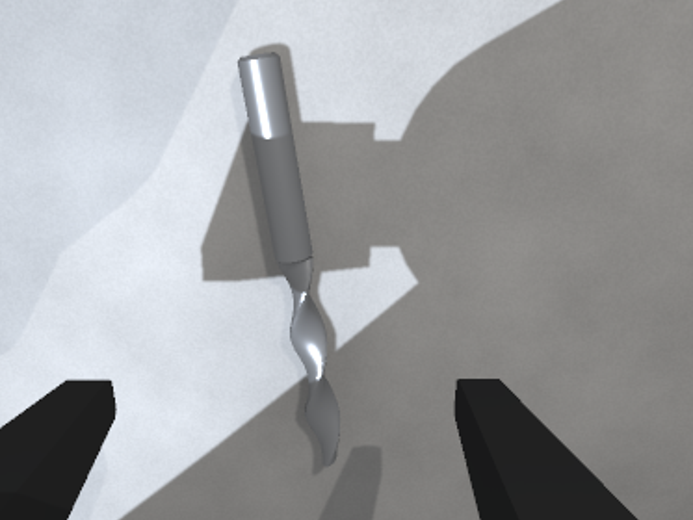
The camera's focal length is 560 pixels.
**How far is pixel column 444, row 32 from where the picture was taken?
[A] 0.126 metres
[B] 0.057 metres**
A

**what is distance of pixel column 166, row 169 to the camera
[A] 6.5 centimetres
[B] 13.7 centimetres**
B

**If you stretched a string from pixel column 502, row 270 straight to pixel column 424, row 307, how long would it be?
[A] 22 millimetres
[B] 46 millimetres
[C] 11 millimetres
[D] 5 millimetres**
A

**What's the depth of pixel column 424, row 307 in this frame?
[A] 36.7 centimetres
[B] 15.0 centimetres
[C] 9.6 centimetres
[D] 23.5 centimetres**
B

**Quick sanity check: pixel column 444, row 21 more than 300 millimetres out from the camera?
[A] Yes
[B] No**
B

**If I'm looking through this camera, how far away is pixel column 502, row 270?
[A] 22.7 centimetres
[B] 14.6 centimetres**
B

